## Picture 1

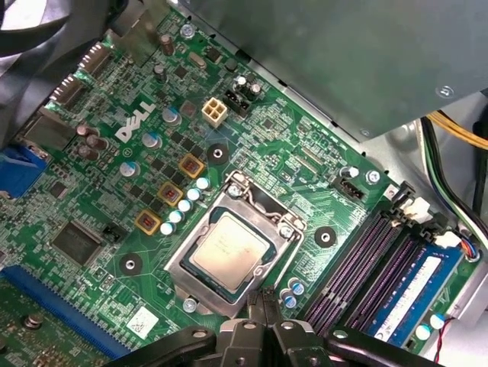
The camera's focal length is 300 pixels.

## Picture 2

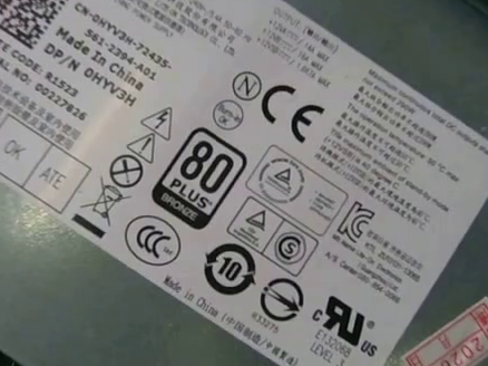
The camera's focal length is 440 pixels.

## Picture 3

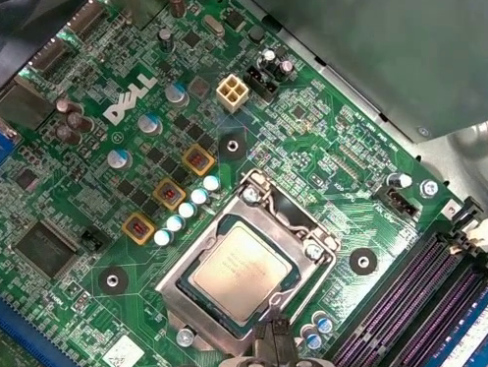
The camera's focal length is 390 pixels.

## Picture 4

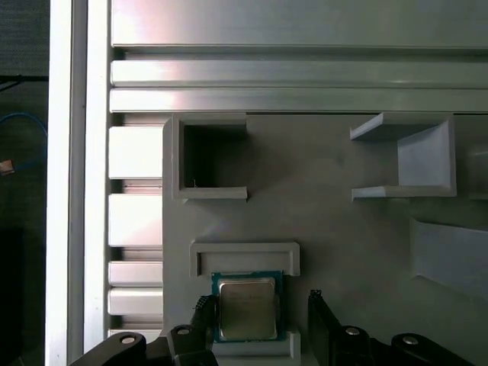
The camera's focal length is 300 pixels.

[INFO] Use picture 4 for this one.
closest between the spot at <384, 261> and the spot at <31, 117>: The spot at <384, 261>
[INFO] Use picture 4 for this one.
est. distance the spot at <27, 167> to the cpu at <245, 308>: 116.8 cm
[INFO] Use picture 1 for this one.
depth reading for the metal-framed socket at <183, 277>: 15.7 cm
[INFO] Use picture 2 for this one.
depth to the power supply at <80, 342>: 6.0 cm
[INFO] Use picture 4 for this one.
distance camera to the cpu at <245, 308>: 15.5 cm
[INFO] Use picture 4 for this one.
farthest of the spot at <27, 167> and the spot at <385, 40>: The spot at <27, 167>
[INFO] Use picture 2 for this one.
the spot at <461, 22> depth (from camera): 6.3 cm
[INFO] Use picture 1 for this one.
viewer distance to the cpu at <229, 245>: 15.8 cm
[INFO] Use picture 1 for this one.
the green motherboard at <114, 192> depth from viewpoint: 16.1 cm
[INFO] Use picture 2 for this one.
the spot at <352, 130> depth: 6.2 cm
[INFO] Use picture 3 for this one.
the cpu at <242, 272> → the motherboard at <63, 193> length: 8.1 cm
